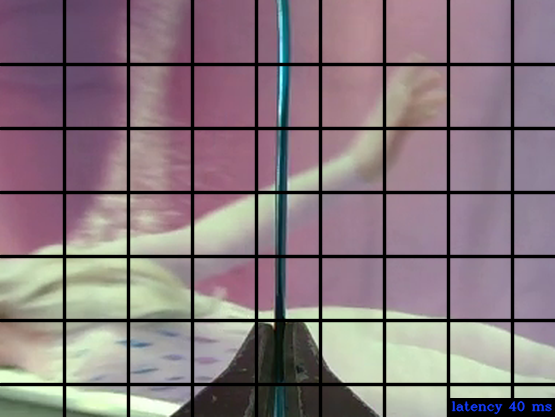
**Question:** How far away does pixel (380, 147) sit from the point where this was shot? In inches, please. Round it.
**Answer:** 8 inches

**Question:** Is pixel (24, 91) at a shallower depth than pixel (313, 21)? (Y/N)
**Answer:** N

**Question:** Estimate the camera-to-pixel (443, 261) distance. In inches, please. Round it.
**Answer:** 9 inches

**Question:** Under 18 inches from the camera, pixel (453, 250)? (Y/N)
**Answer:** Y

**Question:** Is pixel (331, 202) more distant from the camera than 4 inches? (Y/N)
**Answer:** Y

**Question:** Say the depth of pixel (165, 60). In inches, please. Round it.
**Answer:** 9 inches

